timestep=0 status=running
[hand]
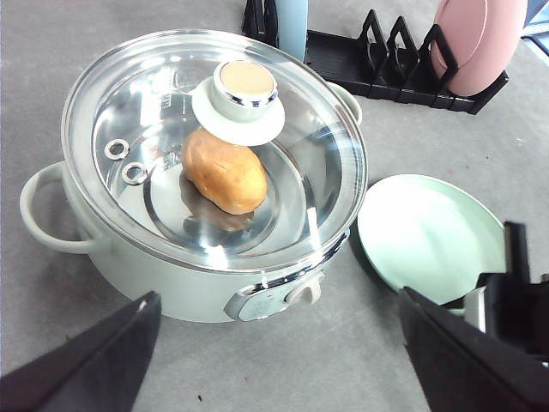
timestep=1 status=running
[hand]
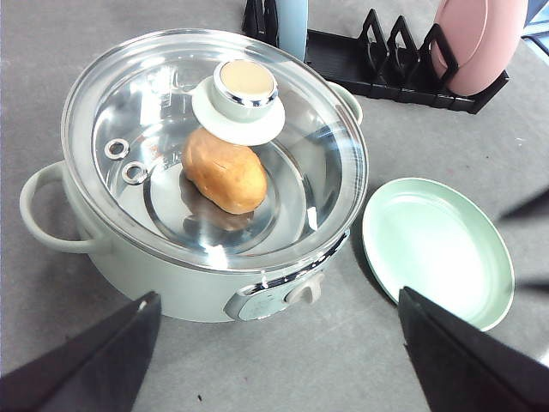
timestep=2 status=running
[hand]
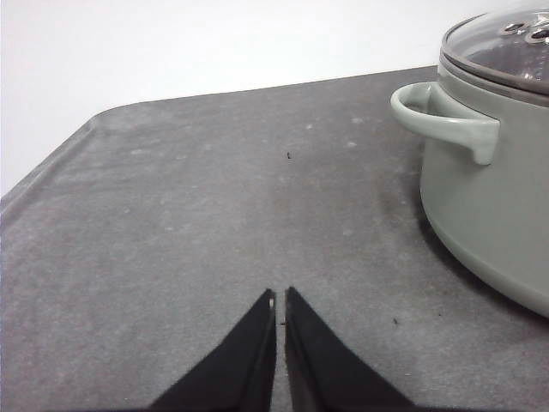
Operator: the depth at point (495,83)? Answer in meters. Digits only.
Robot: 0.195
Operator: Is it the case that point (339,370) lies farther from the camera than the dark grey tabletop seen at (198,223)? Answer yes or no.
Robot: no
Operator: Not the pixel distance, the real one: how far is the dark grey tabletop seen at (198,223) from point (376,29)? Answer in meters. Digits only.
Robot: 0.492
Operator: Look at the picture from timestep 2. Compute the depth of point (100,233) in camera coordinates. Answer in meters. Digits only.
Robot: 0.382
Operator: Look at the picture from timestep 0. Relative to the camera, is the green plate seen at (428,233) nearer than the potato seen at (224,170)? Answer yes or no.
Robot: no
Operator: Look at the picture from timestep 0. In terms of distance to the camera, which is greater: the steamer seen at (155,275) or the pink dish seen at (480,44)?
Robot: pink dish
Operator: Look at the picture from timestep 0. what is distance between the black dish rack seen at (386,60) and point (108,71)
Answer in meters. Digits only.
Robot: 0.405
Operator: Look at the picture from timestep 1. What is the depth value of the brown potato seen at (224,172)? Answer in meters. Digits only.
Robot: 0.348
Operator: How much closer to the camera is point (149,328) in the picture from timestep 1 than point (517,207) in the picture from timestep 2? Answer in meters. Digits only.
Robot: 0.089
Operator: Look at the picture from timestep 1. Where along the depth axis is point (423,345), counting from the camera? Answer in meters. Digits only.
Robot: 0.108
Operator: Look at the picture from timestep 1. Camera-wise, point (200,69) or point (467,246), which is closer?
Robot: point (200,69)
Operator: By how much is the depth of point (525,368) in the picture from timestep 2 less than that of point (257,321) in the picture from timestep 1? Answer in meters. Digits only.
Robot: 0.171
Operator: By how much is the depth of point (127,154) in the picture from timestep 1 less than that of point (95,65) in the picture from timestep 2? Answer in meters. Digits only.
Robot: 0.346
